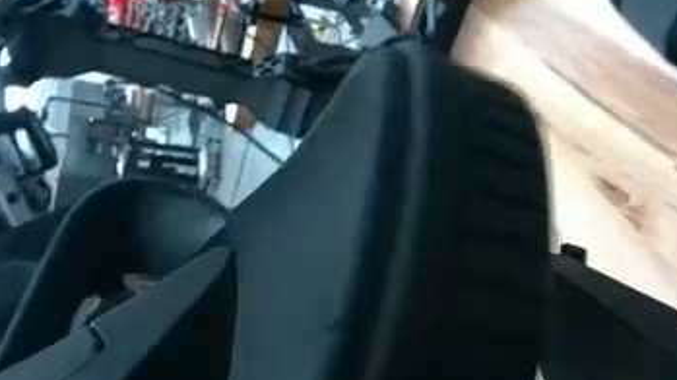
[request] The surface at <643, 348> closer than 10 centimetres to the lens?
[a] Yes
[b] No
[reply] a
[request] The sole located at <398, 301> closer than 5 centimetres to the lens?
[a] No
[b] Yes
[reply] a
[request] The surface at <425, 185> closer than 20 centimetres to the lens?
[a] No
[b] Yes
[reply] b
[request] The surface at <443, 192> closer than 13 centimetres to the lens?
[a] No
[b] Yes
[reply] b
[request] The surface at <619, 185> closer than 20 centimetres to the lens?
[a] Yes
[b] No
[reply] b
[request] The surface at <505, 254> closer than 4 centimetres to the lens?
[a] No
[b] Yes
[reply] a
